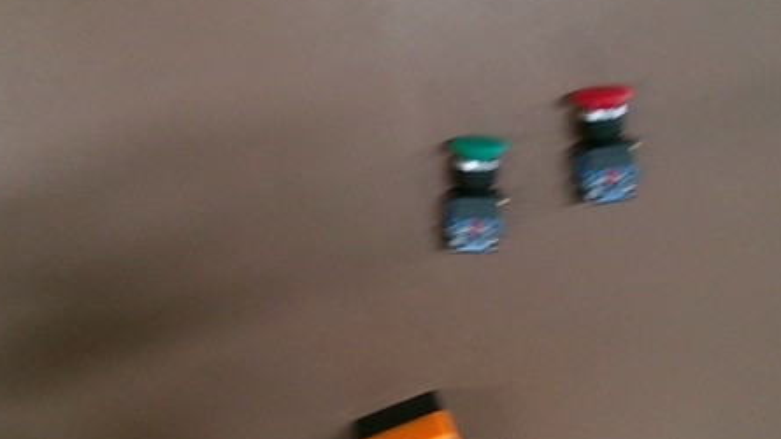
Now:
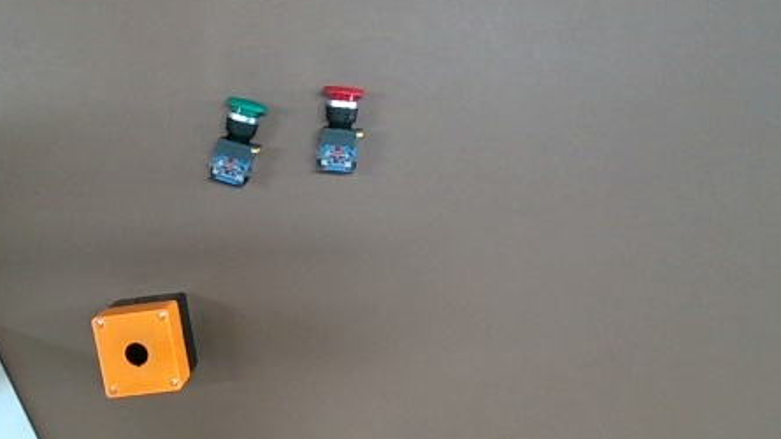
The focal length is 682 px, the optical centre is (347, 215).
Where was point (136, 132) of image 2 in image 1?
[331, 214]
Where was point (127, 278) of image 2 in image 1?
[360, 392]
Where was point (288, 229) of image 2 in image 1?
[551, 281]
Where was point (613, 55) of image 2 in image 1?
out of view
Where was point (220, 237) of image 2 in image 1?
[467, 314]
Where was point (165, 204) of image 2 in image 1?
[390, 292]
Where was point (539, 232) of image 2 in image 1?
out of view
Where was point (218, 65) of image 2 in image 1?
[422, 101]
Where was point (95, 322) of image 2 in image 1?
out of view
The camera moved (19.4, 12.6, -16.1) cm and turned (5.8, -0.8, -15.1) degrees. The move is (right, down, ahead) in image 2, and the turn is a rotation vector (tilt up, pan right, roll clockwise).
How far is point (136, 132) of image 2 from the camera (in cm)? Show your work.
Match in image 1: (331, 214)
Lens distortion: small
Corrected for the turn = (331, 214) rotated by (-5.8, 0.8, 15.1) degrees = (332, 280)
Disparity in x = 332 - 136 = 196 px
Pixels from centre = 332 - 347 = -15 px
Depth = (focal length * move right - pixels from centre * move ahead) / disparity = (682 * 19.4 - (-15) * (-16.1)) / 196 = (13230.8 - 241.5) / 196 = 12989.3 / 196 = 66.3 cm
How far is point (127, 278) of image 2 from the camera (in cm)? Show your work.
Match in image 1: (360, 392)
Lens distortion: small
Corrected for the turn = (360, 392) rotated by (-5.8, 0.8, 15.1) degrees = (313, 466)
Disparity in y = 466 - 278 = 188 px
Pixels from centre = 466 - 215 = 251 px
Depth = (focal length * move down - pixels from centre * move ahead) / disparity = (682 * 12.6 - 251 * (-16.1)) / 188 = (8593.2 - (-4041.1)) / 188 = 12634.3 / 188 = 67.2 cm
